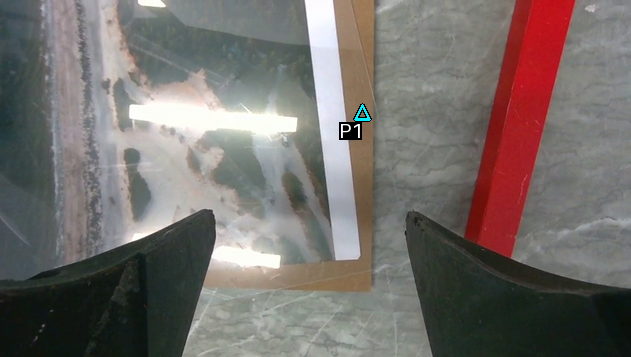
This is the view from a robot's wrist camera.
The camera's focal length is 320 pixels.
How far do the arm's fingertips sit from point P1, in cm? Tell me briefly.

The fingertips are 7.5 cm from point P1.

